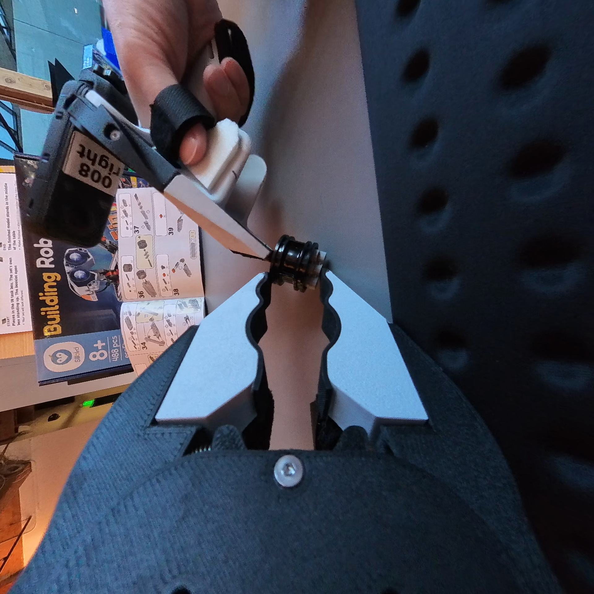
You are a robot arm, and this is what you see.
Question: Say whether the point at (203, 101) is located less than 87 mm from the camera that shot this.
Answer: Nope.

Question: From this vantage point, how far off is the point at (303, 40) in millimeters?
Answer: About 157 mm from the camera.

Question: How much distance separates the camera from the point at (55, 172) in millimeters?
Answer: Somewhere near 168 mm.

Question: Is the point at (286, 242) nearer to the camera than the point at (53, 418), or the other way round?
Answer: The point at (286, 242) is in front.

